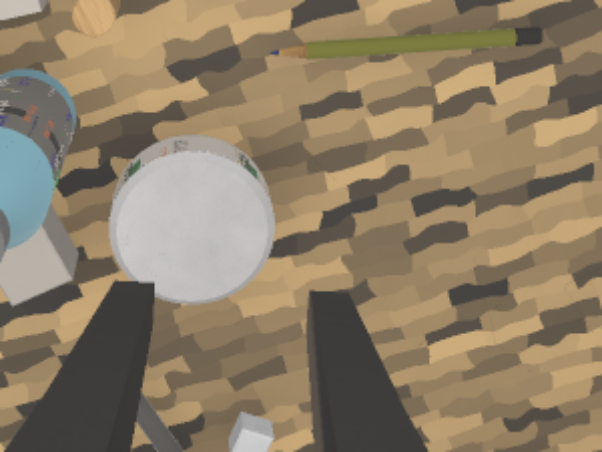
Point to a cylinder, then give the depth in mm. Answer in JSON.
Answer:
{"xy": [97, 9], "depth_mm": 461}

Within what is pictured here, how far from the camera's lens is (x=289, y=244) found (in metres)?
0.562

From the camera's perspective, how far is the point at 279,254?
0.564 meters

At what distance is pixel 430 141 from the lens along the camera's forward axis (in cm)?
54.7

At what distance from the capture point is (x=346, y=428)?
0.115 meters

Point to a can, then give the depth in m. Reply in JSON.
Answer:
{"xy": [191, 219], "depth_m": 0.512}

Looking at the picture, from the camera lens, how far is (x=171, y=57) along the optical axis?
51.3cm

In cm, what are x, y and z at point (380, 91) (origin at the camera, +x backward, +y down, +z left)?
(-53.3, -7.1, -4.2)

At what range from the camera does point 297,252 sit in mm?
564

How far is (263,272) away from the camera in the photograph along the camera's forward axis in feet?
1.860

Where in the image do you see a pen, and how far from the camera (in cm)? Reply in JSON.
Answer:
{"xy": [414, 43], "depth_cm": 51.5}

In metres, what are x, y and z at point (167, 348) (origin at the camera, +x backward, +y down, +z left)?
(-0.579, 0.069, 0.076)

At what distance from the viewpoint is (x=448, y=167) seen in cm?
55.4
